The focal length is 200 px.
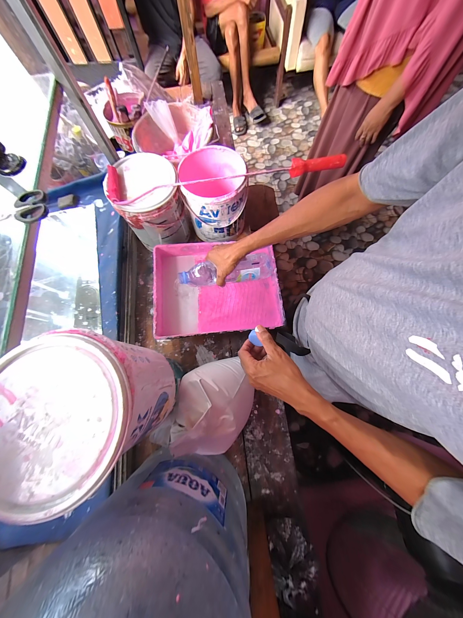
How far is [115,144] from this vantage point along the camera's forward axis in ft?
2.51

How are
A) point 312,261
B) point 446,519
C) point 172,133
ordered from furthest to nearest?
1. point 312,261
2. point 172,133
3. point 446,519

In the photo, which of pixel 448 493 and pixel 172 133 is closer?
pixel 448 493

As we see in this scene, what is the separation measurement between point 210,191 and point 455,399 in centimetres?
72.8

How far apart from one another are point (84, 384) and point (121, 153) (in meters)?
0.85

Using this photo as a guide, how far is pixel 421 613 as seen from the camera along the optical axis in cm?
34.4

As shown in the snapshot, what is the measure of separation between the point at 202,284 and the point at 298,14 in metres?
2.28

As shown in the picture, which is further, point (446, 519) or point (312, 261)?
point (312, 261)

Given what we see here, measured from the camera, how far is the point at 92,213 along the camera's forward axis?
715 millimetres

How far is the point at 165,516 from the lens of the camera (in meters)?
0.24

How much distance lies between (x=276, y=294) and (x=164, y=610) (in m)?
0.55

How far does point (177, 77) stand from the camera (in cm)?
162.4

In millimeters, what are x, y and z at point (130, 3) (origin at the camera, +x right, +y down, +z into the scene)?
(-722, -2188, 1441)

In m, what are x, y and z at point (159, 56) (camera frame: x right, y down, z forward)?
(-0.526, -1.852, 1.478)

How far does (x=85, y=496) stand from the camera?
198 millimetres

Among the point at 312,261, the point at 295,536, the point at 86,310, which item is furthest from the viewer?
the point at 312,261

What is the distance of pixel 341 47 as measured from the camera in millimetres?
739

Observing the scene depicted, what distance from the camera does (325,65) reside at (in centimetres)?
159.8

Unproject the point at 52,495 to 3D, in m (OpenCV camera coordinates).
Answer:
(-0.177, 0.184, 0.198)

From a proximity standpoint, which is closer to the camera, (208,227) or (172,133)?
(208,227)

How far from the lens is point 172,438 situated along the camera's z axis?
42.8 cm

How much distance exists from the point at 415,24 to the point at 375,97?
169 millimetres

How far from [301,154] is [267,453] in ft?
7.29
